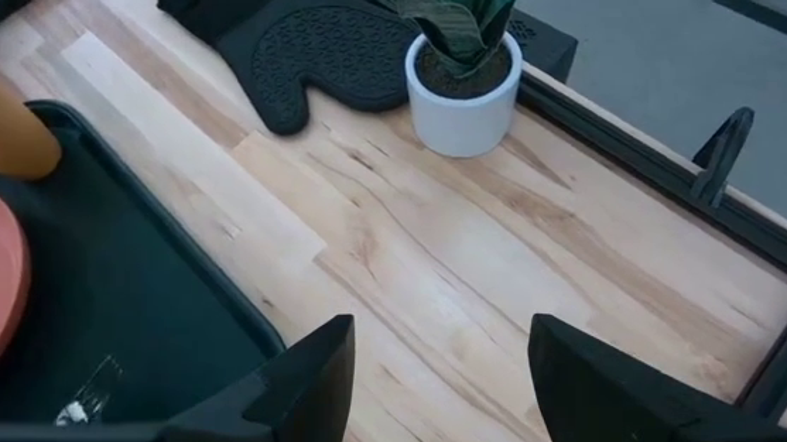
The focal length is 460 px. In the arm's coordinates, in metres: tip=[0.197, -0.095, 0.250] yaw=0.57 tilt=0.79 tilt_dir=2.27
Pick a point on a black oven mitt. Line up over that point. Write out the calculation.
Black oven mitt: pixel (328, 44)
Spot straight below the gripper: (457, 424)
Offset right in the image ≈ -0.116 m
Offset up in the image ≈ 0.374 m
Image right, in the arm's axes = (cos(yaw), sin(yaw)) = (cos(0.57), sin(0.57)) = (0.842, 0.540)
Image up, in the arm's axes = (-sin(yaw), cos(yaw)) = (-0.540, 0.842)
Move = offset right × image right + offset up × image up = -0.116 × (0.842, 0.540) + 0.374 × (-0.540, 0.842) = (-0.300, 0.252) m
Target = tip + move = (0.197, -0.095) + (-0.300, 0.252) = (-0.103, 0.157) m
Distance to move = √((-0.300)² + 0.252²) = 0.392 m
Already lined up (within 0.02 m)? 0.392 ≥ 0.02, so no
